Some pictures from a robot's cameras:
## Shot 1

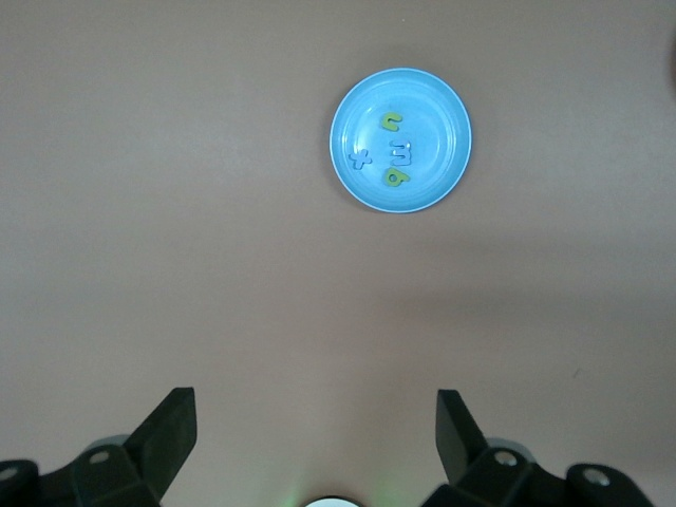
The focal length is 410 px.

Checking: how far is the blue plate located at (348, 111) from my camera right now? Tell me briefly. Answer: It's roughly 0.583 m from the lens.
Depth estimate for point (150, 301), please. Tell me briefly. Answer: The depth is 0.660 m.
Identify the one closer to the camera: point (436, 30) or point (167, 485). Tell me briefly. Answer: That would be point (167, 485).
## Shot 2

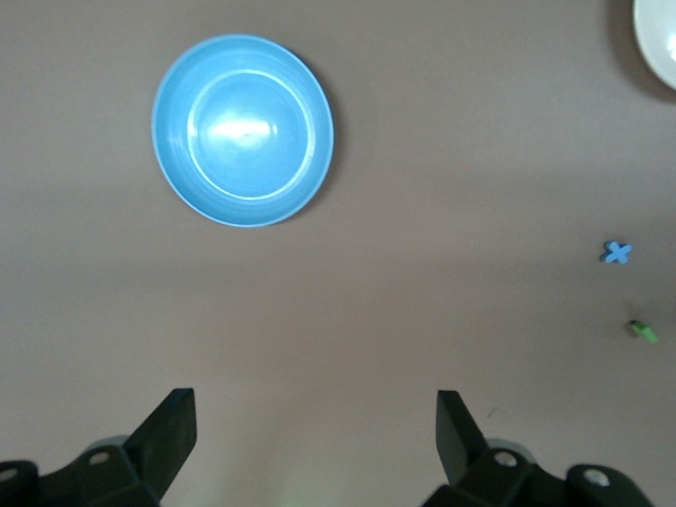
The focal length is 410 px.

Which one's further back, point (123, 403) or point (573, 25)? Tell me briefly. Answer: Farther: point (123, 403)
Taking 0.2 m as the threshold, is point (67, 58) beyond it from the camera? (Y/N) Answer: Y.
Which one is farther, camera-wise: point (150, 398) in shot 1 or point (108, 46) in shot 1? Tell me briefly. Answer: Point (150, 398) in shot 1 is deeper.
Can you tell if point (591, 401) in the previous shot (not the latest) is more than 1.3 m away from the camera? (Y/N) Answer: N.
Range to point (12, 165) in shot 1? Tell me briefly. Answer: Somewhere near 0.630 m.
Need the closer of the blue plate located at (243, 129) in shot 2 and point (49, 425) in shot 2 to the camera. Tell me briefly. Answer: The blue plate located at (243, 129) in shot 2, I think.
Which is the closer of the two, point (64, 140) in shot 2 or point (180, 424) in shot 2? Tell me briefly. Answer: Point (180, 424) in shot 2 is closest.
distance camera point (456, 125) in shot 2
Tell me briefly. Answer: The camera is 0.446 m from point (456, 125) in shot 2.
